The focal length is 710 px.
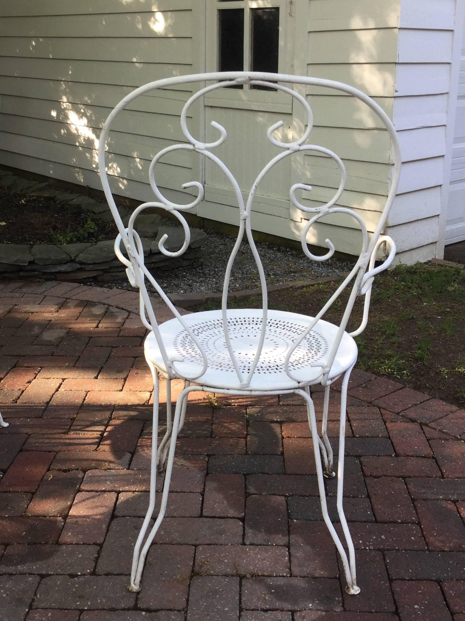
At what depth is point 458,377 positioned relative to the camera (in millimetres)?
3099

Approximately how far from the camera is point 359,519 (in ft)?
7.01

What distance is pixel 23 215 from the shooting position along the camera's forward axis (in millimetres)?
6053

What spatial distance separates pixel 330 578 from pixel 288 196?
341cm

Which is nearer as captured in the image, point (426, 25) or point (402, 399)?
point (402, 399)

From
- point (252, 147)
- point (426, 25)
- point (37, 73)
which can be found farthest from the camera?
point (37, 73)

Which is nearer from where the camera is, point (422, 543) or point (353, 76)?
point (422, 543)

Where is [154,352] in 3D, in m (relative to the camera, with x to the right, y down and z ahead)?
(-0.21, 0.11, 1.88)

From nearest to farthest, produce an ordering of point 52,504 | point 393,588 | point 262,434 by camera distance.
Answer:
point 393,588
point 52,504
point 262,434

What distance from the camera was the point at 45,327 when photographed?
361 centimetres

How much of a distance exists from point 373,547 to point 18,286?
9.54 ft

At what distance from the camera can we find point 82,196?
6637 millimetres

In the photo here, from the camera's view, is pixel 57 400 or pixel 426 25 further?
pixel 426 25

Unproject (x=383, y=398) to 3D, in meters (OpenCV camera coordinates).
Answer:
(0.60, 0.35, 2.84)

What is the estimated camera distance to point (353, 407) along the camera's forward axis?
279cm

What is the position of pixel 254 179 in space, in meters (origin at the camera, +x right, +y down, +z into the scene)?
(0.16, -0.96, 5.20)

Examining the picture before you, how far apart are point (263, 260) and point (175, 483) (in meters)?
2.77

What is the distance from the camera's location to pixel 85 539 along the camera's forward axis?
2043 millimetres

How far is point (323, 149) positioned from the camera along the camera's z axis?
1635 millimetres

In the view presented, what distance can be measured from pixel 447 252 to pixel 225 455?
3.10 m

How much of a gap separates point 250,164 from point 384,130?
1213 mm

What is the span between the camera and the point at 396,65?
13.4ft

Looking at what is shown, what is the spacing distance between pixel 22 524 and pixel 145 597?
1.60 feet
